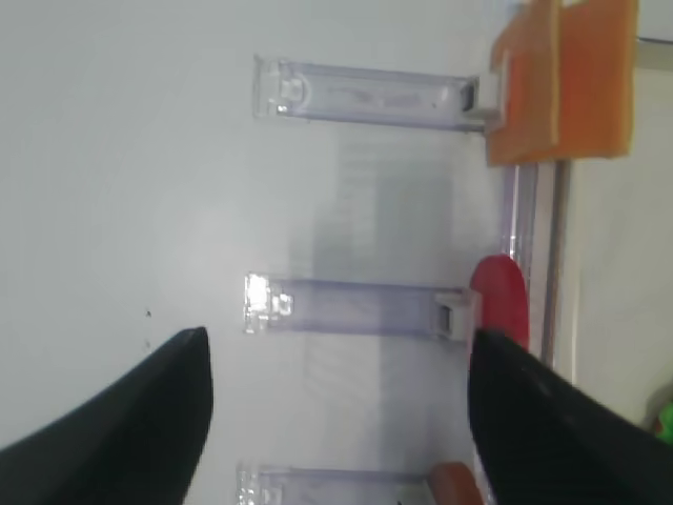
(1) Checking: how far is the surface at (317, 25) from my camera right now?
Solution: The surface at (317, 25) sits about 13.2 inches away.
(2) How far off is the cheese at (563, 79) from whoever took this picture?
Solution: 10.0 inches, roughly.
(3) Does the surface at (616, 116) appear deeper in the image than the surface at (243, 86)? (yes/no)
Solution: No.
